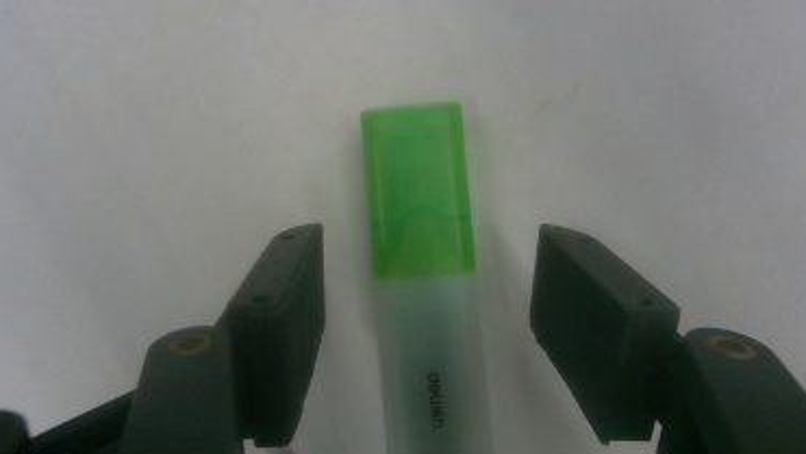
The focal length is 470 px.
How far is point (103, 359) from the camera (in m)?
0.125
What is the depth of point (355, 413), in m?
0.123
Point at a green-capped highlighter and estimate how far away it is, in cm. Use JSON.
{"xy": [422, 292], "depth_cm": 10.7}
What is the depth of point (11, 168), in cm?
12.8
